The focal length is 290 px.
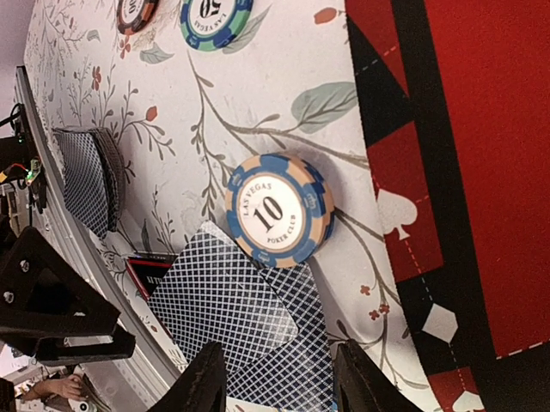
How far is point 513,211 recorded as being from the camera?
0.205 ft

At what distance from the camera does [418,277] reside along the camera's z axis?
8.2cm

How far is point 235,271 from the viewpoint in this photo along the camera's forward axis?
0.391ft

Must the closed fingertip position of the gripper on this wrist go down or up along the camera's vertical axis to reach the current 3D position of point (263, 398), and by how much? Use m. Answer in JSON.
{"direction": "down", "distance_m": 0.032}

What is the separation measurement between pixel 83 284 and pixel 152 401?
0.696 feet

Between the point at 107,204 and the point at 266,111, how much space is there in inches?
4.22

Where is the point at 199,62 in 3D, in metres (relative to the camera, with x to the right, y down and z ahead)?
(-0.033, -0.061, 0.113)

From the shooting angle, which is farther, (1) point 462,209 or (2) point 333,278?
(2) point 333,278

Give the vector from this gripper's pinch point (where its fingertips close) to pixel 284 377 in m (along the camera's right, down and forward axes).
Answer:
(0.002, 0.018, 0.012)

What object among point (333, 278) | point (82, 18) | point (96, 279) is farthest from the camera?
point (96, 279)

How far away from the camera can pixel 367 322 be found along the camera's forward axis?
0.321 feet

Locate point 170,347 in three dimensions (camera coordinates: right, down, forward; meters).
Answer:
(-0.078, 0.105, 0.188)

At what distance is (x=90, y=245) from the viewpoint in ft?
0.85

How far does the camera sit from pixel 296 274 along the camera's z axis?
106mm

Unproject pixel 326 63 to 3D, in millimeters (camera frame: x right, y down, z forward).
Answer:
(16, -45, 85)

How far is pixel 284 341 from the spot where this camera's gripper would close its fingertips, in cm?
1.6

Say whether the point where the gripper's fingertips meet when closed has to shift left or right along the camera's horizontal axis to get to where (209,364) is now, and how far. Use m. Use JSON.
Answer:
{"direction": "left", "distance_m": 0.022}

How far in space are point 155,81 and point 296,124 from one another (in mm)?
85

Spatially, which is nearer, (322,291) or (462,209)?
(462,209)

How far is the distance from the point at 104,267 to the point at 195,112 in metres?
0.22

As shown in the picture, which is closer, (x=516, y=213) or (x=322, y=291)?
(x=516, y=213)

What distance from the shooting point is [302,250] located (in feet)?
0.31

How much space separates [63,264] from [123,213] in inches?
2.19

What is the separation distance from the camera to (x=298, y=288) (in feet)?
0.35

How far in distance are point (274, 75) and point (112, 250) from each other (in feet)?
0.61

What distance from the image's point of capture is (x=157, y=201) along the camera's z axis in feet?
0.49

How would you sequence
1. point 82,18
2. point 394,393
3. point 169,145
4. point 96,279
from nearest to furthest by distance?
point 394,393 → point 169,145 → point 82,18 → point 96,279
